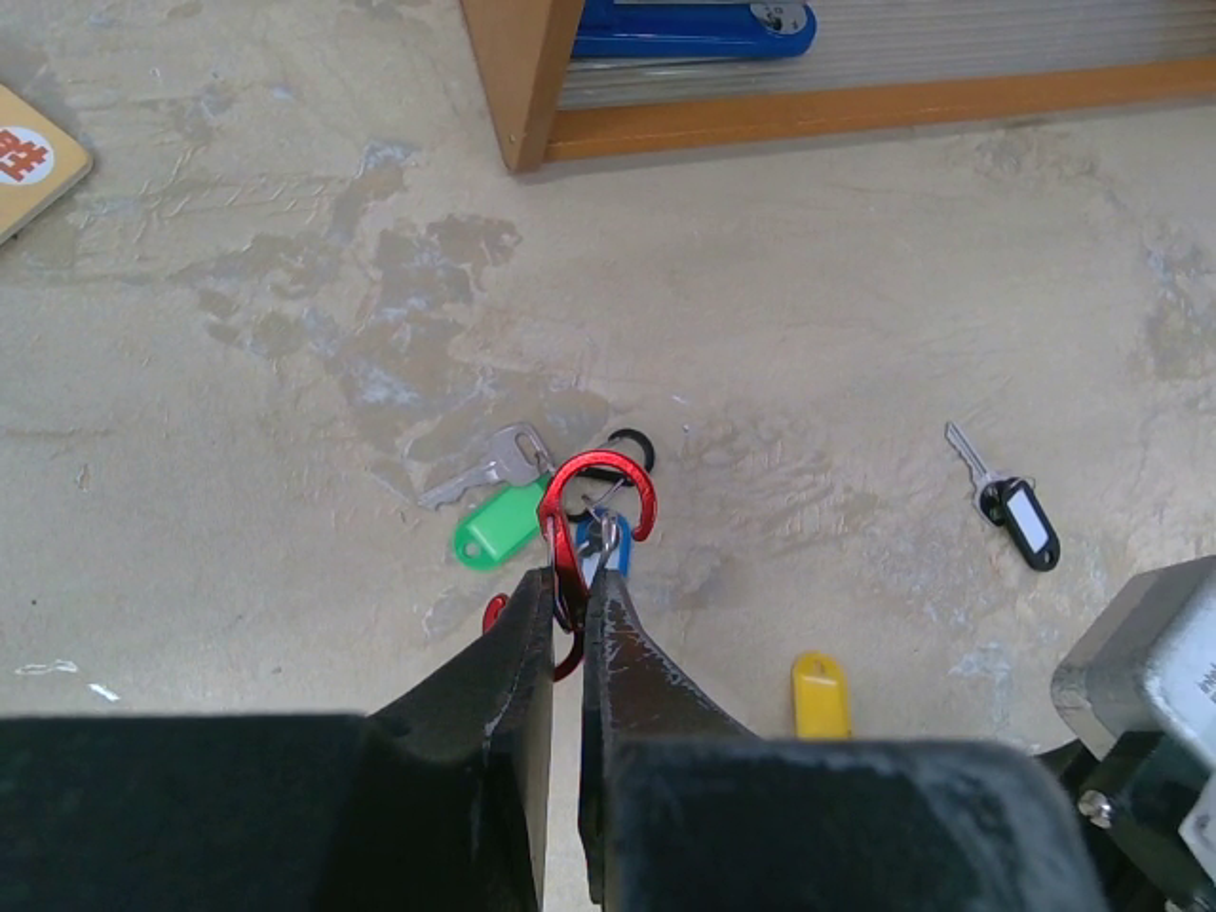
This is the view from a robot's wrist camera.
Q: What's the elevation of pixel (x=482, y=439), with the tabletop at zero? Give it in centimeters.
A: Around 0.0 centimetres
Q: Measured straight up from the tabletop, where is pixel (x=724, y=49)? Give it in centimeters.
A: Around 1.6 centimetres
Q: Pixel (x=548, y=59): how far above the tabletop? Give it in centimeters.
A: Around 8.2 centimetres
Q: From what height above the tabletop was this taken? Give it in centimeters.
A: Around 29.0 centimetres
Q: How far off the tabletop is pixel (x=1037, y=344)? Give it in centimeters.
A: Around 0.0 centimetres
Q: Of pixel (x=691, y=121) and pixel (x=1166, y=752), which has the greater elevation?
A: Pixel (x=1166, y=752)
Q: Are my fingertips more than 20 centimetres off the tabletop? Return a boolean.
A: False
